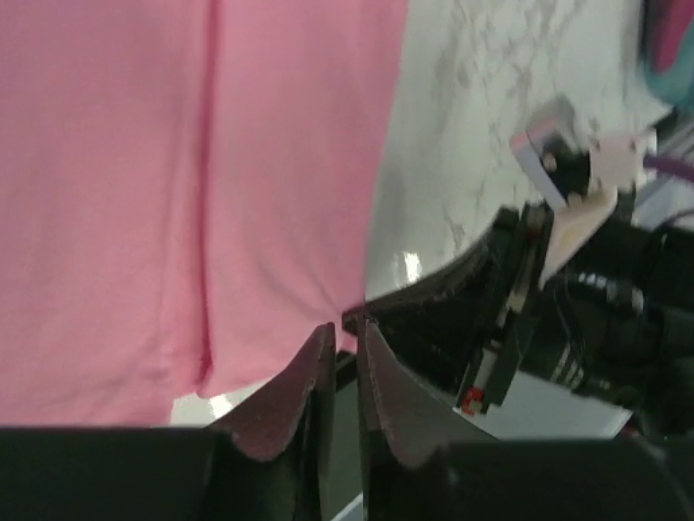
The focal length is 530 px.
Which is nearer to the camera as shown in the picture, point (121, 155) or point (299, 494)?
point (299, 494)

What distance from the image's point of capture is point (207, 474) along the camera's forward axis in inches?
1.58

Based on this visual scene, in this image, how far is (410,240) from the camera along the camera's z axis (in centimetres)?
36.0

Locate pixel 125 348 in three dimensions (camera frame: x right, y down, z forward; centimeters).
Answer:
(-10.2, 4.0, 24.2)

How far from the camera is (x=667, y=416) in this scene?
21.3cm

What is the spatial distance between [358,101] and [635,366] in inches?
7.55

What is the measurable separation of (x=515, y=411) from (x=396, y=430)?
0.559m

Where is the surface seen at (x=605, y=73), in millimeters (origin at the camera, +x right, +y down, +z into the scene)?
(233, -168, 472)

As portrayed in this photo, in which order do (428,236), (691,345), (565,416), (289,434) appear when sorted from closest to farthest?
(289,434)
(691,345)
(428,236)
(565,416)

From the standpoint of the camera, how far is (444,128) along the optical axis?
1.132ft

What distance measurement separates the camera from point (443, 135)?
34.7 centimetres

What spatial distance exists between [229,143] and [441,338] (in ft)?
0.503

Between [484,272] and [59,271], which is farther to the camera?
[484,272]

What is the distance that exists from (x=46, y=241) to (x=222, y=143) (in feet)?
0.277

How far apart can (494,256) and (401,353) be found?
9.1cm

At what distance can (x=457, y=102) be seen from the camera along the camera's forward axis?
345mm

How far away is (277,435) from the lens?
0.074 metres

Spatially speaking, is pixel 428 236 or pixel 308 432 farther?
pixel 428 236

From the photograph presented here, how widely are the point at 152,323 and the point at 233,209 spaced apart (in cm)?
6.6

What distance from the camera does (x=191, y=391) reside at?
10.89 inches

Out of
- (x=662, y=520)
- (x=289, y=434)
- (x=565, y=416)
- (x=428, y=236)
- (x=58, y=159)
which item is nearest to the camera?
(x=662, y=520)

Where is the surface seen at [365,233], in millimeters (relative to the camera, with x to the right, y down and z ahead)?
(11, -16, 327)

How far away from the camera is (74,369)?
0.750ft
